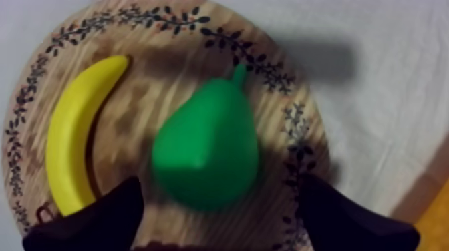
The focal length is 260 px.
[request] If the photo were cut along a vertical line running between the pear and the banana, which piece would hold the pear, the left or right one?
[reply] Right
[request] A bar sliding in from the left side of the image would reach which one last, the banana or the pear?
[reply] The pear
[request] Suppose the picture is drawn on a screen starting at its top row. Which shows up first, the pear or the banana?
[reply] The banana
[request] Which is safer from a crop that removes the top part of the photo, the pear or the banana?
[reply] The pear
